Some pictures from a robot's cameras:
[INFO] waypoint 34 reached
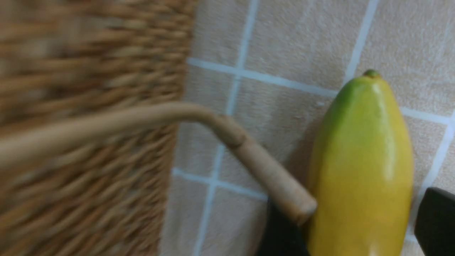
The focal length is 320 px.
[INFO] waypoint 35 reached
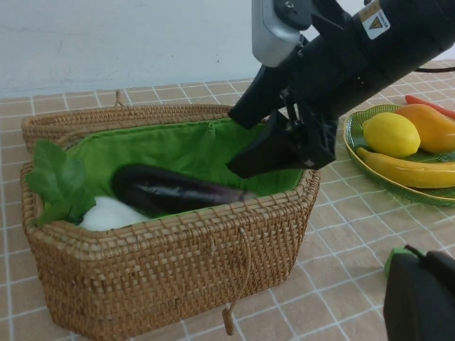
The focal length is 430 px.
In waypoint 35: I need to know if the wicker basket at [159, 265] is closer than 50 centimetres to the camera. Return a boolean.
true
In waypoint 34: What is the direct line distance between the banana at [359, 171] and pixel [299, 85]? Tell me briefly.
Straight-line distance, the banana at [359, 171] to pixel [299, 85]: 4.3 centimetres.
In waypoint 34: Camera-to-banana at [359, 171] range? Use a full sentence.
Along the camera's viewing axis, the banana at [359, 171] is 9.8 centimetres out.
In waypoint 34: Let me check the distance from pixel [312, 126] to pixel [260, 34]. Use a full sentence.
Pixel [312, 126] and pixel [260, 34] sit about 4.1 centimetres from each other.
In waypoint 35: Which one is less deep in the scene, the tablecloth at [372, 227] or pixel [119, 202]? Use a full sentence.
Comparing the tablecloth at [372, 227] and pixel [119, 202], the smaller distance from the camera belongs to pixel [119, 202].
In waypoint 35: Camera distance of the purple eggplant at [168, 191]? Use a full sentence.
The estimated depth of the purple eggplant at [168, 191] from the camera is 41.9 centimetres.
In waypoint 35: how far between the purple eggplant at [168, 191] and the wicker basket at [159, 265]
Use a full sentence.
As the crow flies, the purple eggplant at [168, 191] to the wicker basket at [159, 265] is 9.3 centimetres.
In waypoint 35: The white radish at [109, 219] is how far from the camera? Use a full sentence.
From the lens, the white radish at [109, 219] is about 36.2 centimetres away.
